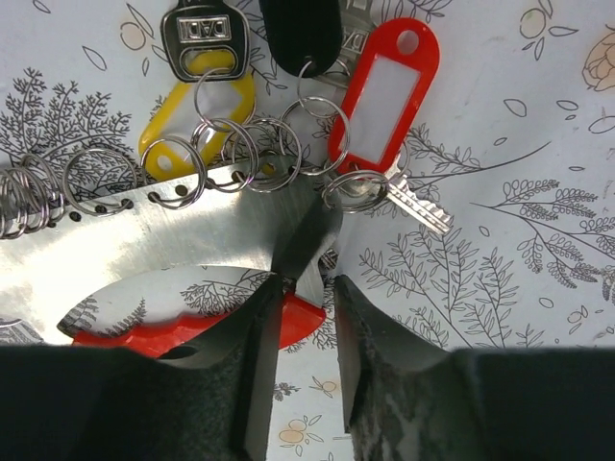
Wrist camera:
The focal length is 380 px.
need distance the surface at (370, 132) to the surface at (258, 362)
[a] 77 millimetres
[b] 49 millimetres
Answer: [a] 77 millimetres
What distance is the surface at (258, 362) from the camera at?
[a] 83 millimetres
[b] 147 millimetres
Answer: [a] 83 millimetres
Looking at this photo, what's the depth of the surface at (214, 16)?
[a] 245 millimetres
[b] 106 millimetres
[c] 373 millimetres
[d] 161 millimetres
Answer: [b] 106 millimetres
